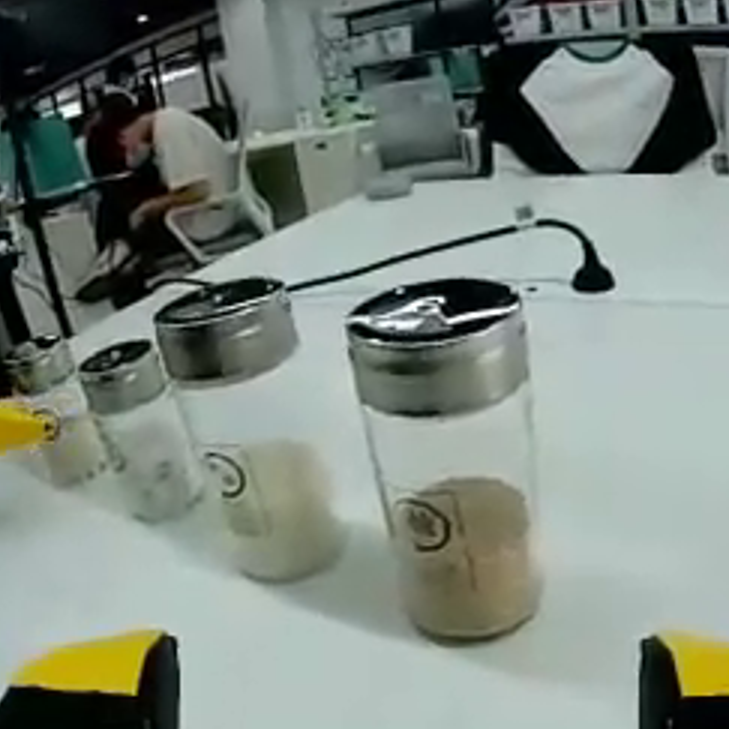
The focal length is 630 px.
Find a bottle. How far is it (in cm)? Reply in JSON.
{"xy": [436, 352], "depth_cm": 16.6}
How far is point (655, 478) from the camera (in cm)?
28.1
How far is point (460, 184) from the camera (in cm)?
110.5
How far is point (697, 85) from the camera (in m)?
1.094
